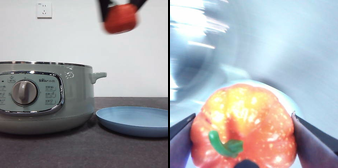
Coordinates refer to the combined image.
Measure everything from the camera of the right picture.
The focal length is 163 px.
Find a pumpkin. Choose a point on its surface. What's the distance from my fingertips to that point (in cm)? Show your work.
Where the fingertips would meet: pixel (243, 117), depth ≈ 13.4 cm
Pumpkin: pixel (242, 130), depth ≈ 9.8 cm
Forward = object depth − fingertip depth = 9.8 − 13.4 = -3.6 cm
Right of the fingertips ≈ 0.0 cm
Down from the fingertips ≈ 0.1 cm
Distance = √(forward² + right² + down²) = √((-3.6)² + 0.0² + 0.1²) = 3.6 cm
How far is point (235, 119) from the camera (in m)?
0.098
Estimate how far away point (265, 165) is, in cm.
9.9
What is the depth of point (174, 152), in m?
0.096
